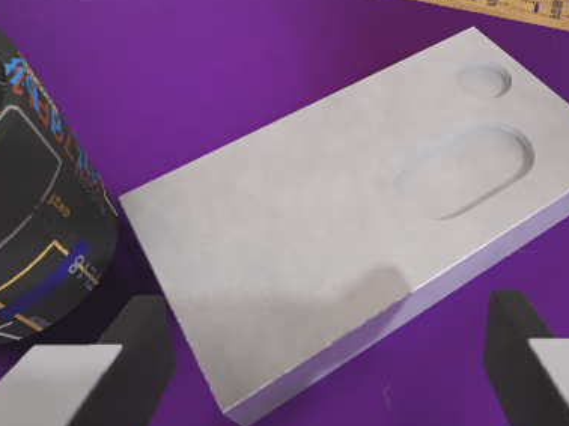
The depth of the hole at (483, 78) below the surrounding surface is 3 mm.
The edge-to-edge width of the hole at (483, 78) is 23 mm.
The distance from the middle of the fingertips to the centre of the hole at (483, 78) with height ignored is 130 mm.
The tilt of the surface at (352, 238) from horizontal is 0°.
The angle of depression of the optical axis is 58°.
